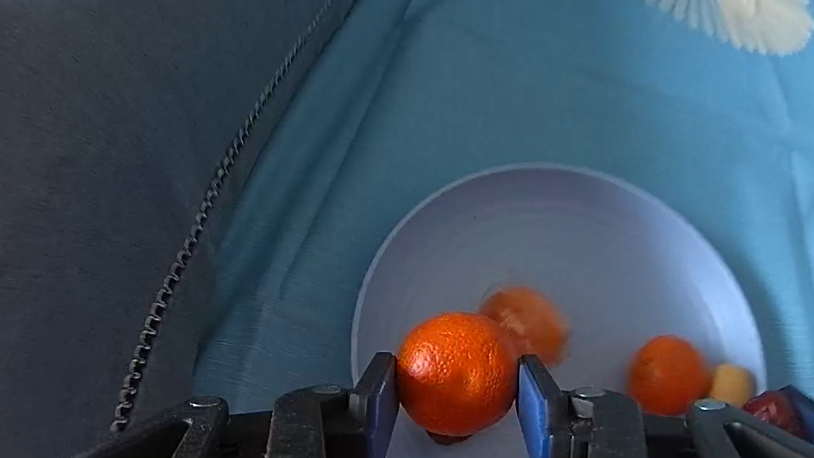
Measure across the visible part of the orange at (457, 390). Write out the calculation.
Real span ≈ 3.3 cm
Edge pixels: (457, 312), (457, 437)
Span in the image = 437 - 312 = 125 px
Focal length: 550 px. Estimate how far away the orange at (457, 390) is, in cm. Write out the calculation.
Depth = focal length · real span / span in the image = 550 · 3.3 / 125 = 14.5 cm
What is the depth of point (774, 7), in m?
0.462
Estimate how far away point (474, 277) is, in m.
0.255
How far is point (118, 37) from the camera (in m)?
0.152
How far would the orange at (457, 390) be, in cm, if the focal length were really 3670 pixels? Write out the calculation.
Depth = focal length · real span / span in the image = 3670 · 3.3 / 125 = 96.9 cm
